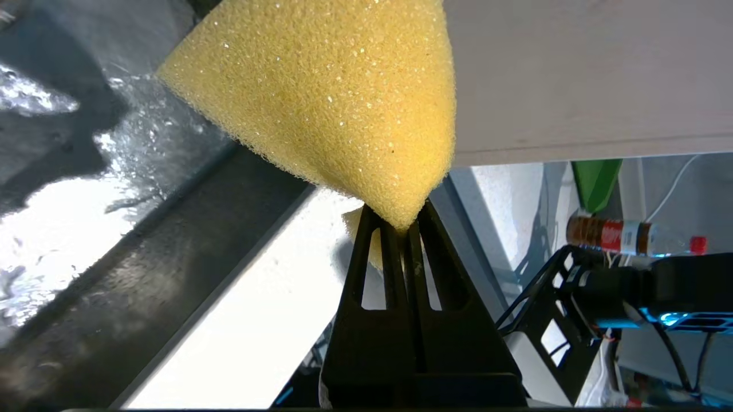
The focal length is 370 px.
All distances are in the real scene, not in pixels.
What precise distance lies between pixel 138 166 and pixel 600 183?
88.8 centimetres

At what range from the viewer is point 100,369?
38.4 centimetres

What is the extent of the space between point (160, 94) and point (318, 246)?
27.3 centimetres

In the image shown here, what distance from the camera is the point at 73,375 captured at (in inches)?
14.69

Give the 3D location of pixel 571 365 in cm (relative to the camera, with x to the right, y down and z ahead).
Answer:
(31.3, 23.3, 56.3)

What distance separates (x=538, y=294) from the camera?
0.547 metres

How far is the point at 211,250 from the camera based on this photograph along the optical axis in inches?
17.45

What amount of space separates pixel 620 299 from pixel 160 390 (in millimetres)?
553

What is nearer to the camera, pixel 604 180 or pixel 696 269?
pixel 696 269

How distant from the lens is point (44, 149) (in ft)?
1.167

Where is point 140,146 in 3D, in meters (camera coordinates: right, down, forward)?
(-0.250, -0.074, 0.410)

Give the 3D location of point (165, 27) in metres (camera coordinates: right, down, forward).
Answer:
(-0.226, -0.209, 0.415)

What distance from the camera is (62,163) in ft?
1.198

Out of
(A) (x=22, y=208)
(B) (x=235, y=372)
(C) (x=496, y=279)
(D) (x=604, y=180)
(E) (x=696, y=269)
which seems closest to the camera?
(B) (x=235, y=372)

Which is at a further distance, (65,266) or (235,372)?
(65,266)

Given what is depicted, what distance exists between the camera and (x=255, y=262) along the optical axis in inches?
10.92

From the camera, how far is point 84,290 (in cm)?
38.1

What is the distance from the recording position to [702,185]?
35.70 inches

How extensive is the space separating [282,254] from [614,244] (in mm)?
648

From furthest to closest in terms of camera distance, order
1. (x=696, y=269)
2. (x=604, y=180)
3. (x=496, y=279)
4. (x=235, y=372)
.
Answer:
1. (x=604, y=180)
2. (x=496, y=279)
3. (x=696, y=269)
4. (x=235, y=372)

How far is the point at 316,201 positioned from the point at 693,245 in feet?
2.238

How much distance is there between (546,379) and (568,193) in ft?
1.246

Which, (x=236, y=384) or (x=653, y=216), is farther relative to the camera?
(x=653, y=216)
